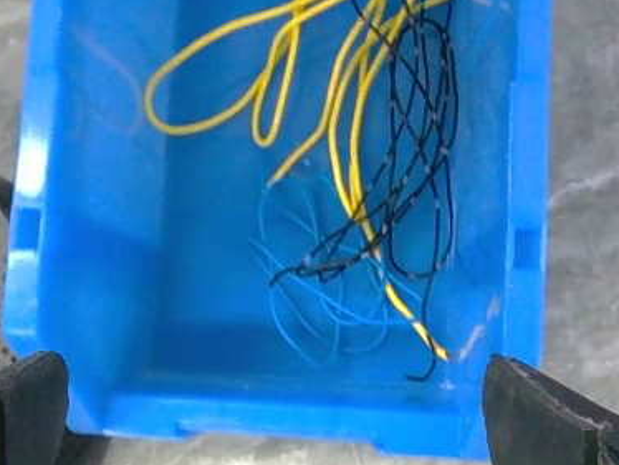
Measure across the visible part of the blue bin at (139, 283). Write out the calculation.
Real size ≈ 15.1 cm
Edges: (18, 153), (546, 175)
Size in pixels = sqrt((546 - 18)^2 + (175 - 153)^2) = 528 px
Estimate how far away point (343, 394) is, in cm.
28.7
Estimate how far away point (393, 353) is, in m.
0.30
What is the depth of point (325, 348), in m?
0.31
